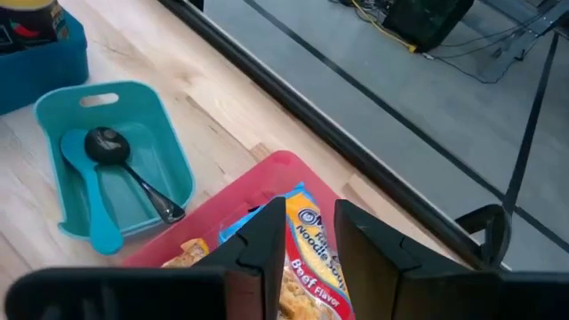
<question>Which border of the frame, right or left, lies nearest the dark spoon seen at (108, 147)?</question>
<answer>Left.</answer>
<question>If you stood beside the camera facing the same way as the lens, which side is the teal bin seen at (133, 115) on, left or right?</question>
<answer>Left.</answer>
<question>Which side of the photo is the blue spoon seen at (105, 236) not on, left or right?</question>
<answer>Right.</answer>
